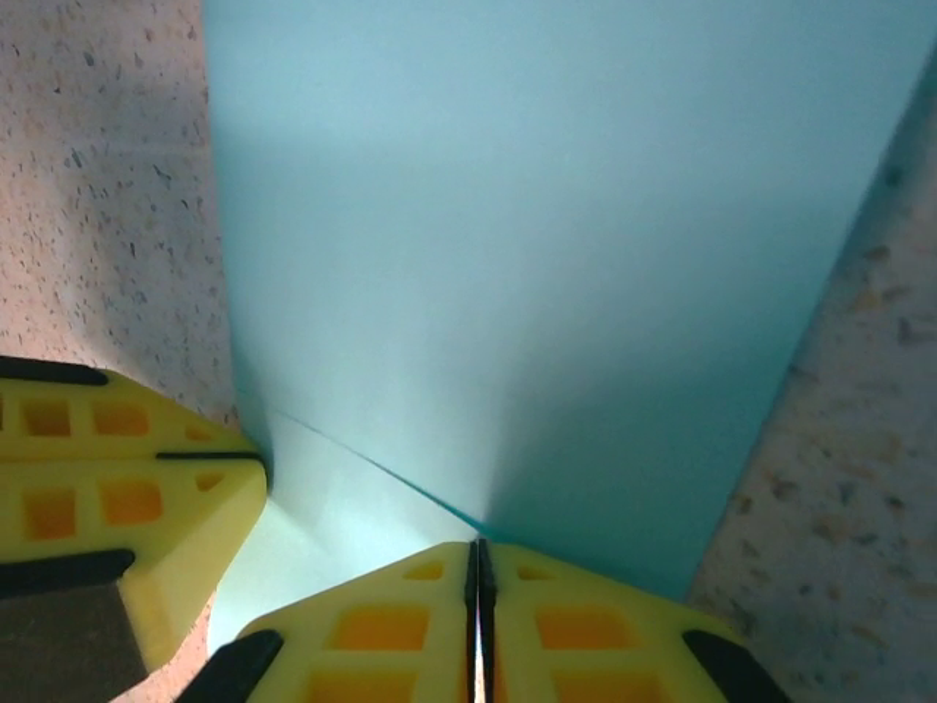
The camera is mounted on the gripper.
[request] How far off are the gripper fingertips from the sheet at (x=557, y=264)? Give it in inches. No need to be exact. Tell me briefly.
[reply] The straight-line distance between the gripper tips and the sheet at (x=557, y=264) is 2 inches.
